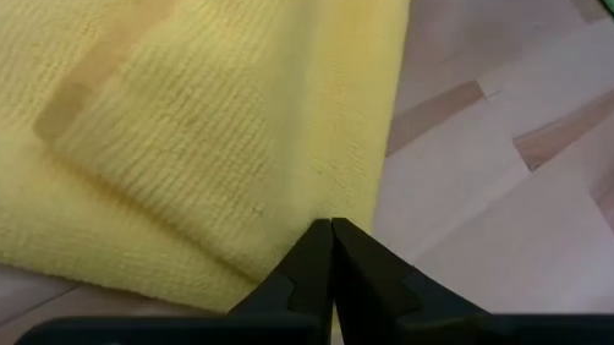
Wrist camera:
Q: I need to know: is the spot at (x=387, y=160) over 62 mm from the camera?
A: yes
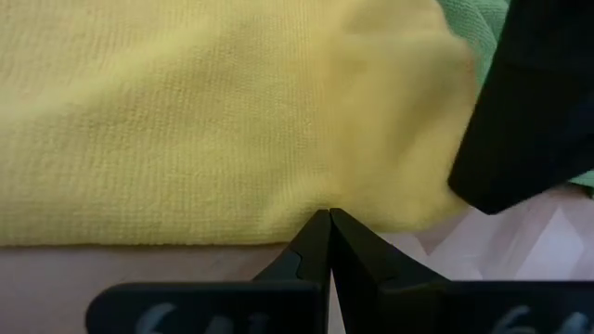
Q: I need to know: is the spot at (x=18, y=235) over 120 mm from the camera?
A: no
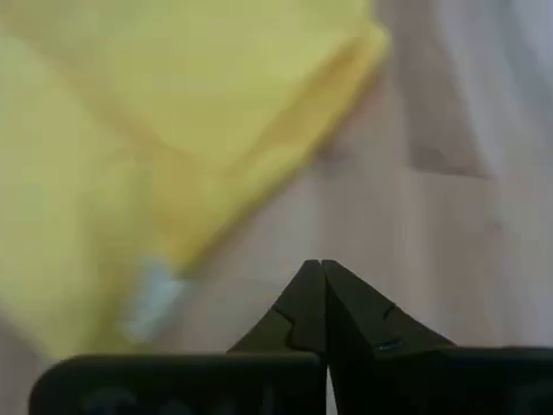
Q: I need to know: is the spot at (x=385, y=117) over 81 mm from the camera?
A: yes
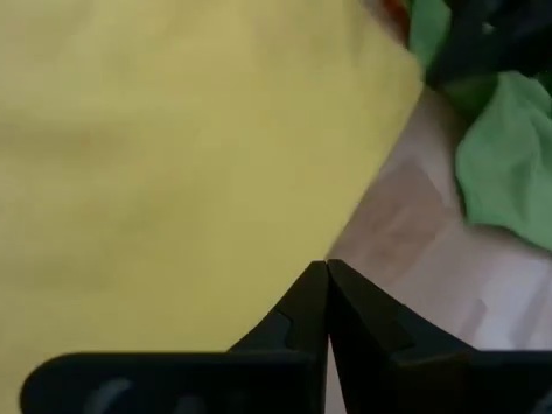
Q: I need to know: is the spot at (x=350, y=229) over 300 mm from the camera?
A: no
